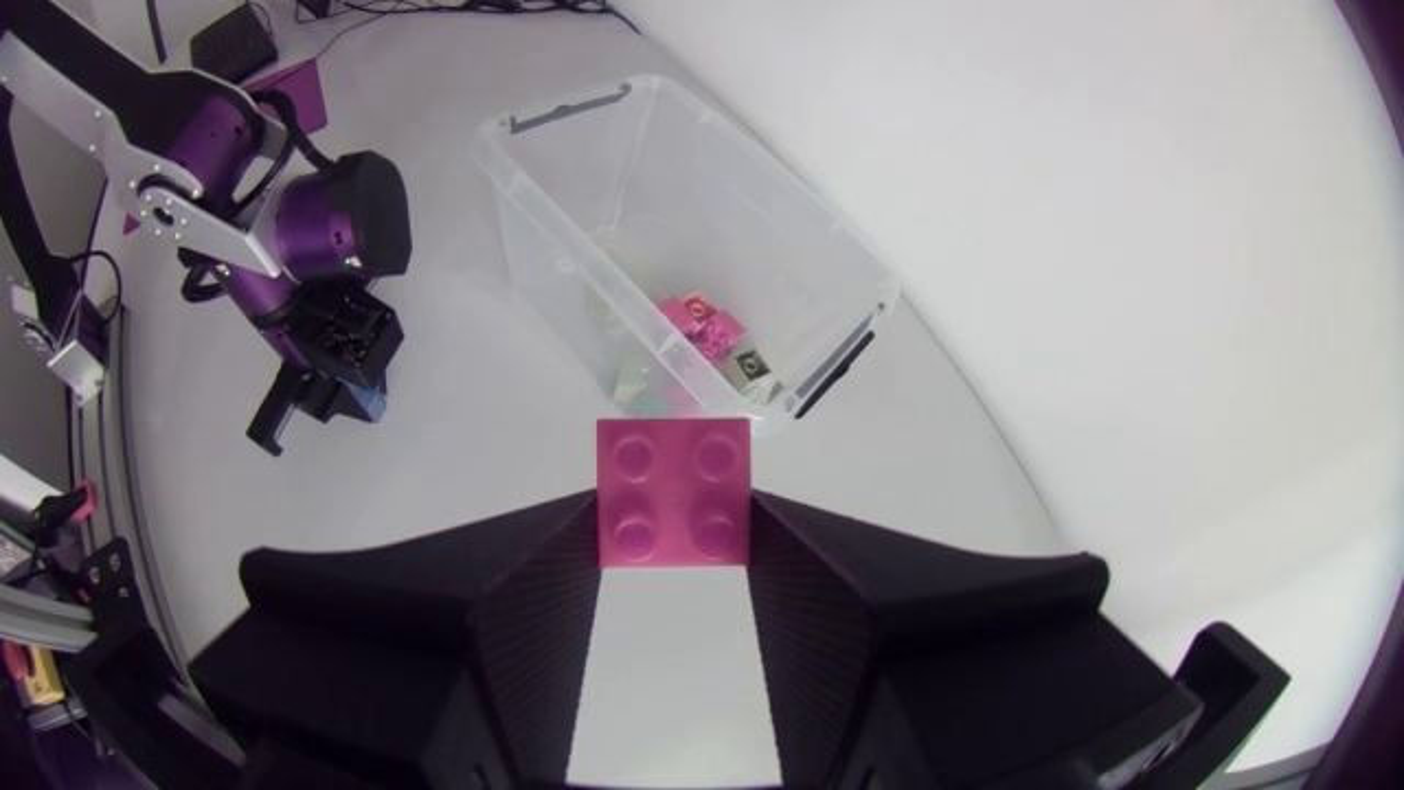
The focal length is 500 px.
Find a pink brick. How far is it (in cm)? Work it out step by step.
Pixel: (674, 492)
Opposite edges: (597, 494), (749, 494)
Apparent span = 749 − 597 = 152 px
True span ≈ 3.0 cm
Depth = focal length × true span / apparent span = 500 × 3.0 / 152 = 9.9 cm
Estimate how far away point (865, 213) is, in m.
0.616
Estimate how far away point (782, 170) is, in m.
0.360
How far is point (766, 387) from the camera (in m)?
0.446
